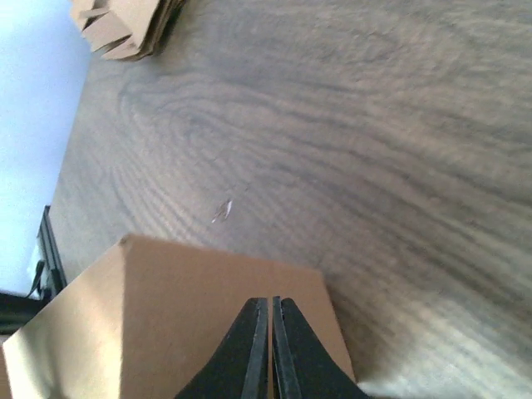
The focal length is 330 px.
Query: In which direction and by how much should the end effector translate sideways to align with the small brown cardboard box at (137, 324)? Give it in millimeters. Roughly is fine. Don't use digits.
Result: left thirty-five millimetres
